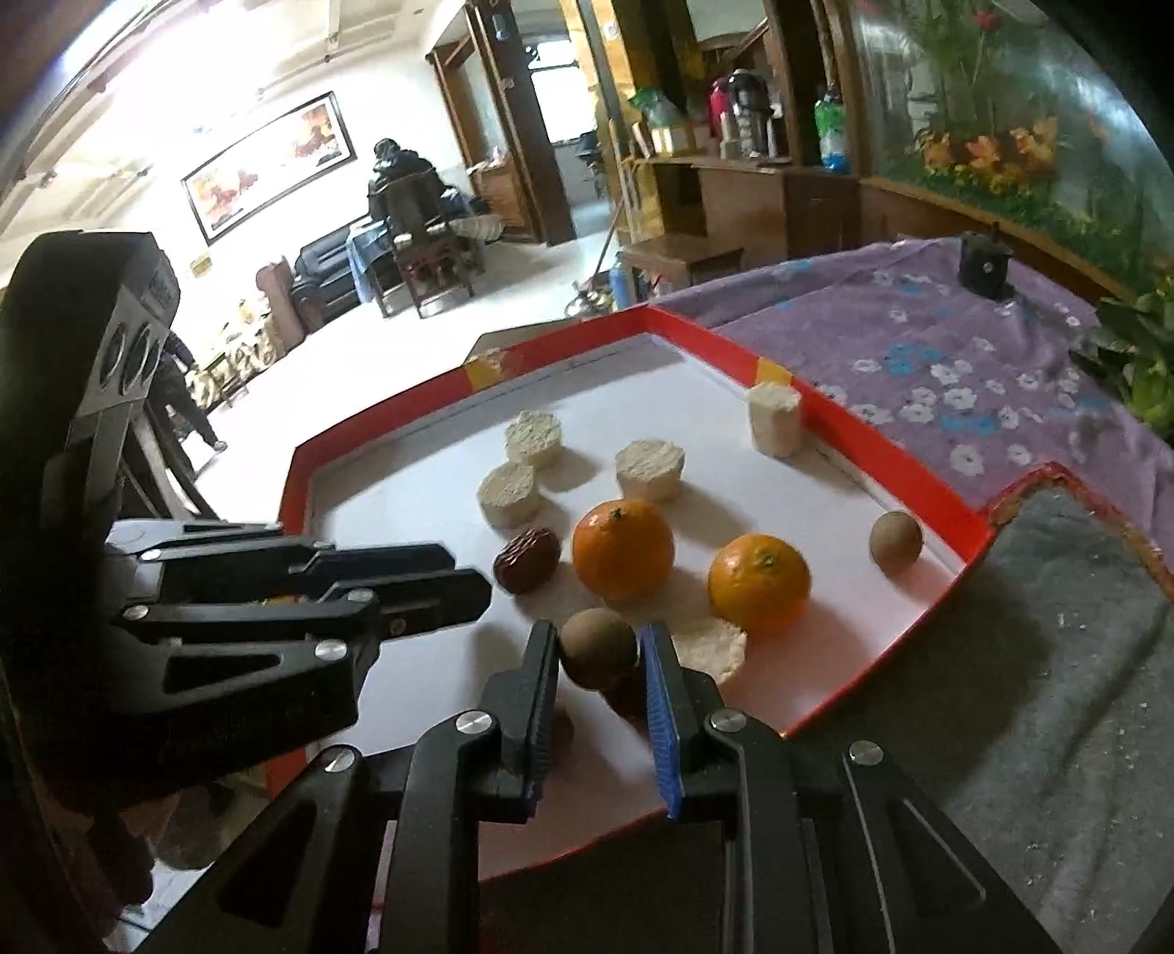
To end up at the brown fruit at (599, 646), does the purple flowered cloth at (954, 353) have to move farther from the camera or closer to it?
(A) farther (B) closer
B
Would the gripper, opening to 1.5 inches, be too small for the red date?
(A) Yes (B) No
B
I'm trying to figure out the layout here. Is the red-rimmed white tray at (918, 470) on the left or the right of the low foam disc in the photo?
(A) left (B) right
B
The low foam disc: which way does the purple flowered cloth at (954, 353) have to move to get there, right or left?
(A) left (B) right
A
Tell me whether the red date is left or right of the low foam disc in the image.
(A) right (B) left
B
I'm trying to figure out the layout here. Is the brown fruit at (599, 646) on the left or the right of the red-rimmed white tray at (918, 470) in the photo?
(A) right (B) left
B
Along the camera's depth axis, is the purple flowered cloth at (954, 353) farther or closer than the low foam disc?
(A) closer (B) farther
B
If the purple flowered cloth at (954, 353) were pushed to the red date, would it move closer to the viewer or farther from the viewer?
(A) closer (B) farther
A
